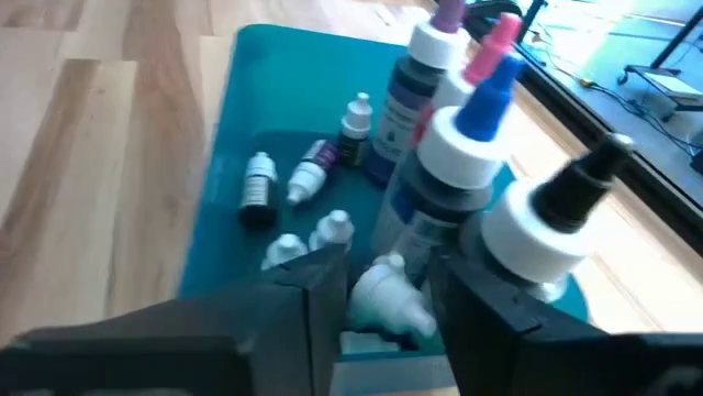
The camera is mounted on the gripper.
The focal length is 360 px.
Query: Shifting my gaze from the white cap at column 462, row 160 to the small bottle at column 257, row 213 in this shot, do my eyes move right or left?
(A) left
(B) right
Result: A
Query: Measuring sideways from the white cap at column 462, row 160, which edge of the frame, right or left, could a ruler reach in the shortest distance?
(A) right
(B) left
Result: A
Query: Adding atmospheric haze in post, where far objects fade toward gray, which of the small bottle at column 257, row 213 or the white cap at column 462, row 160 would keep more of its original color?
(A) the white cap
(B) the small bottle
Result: A
